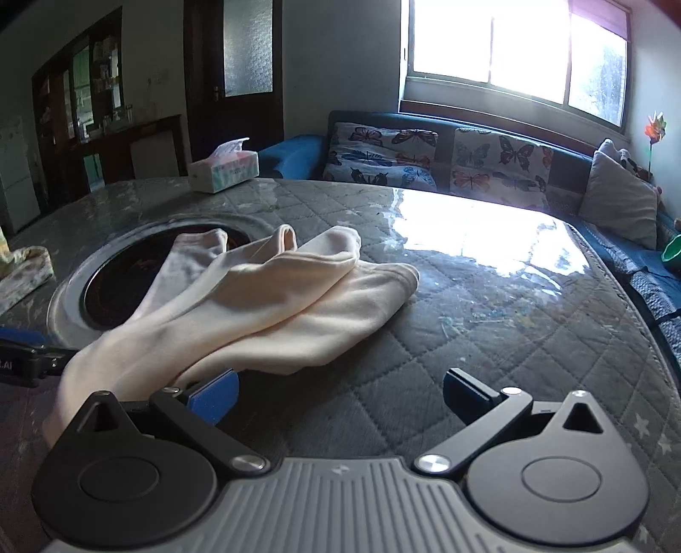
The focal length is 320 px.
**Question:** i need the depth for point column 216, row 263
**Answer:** 32.2 centimeters

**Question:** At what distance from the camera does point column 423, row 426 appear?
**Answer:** 18.6 centimeters

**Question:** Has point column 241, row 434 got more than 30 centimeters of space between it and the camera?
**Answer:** no

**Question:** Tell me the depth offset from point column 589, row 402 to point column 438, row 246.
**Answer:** 31.4 centimeters

